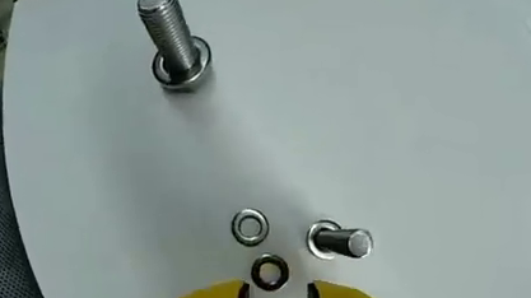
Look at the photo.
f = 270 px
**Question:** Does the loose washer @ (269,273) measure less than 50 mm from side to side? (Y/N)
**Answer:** Y

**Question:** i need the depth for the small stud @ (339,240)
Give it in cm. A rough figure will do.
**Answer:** It's about 9 cm away.

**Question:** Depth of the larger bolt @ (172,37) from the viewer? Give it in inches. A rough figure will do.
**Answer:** Somewhere near 5 in.

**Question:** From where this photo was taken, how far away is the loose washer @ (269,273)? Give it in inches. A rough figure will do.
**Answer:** Looks like 5 in.

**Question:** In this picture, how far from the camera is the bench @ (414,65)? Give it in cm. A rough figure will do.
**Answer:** 16 cm from the camera.

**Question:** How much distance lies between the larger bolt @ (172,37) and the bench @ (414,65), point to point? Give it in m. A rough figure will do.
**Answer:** 0.16 m or so.

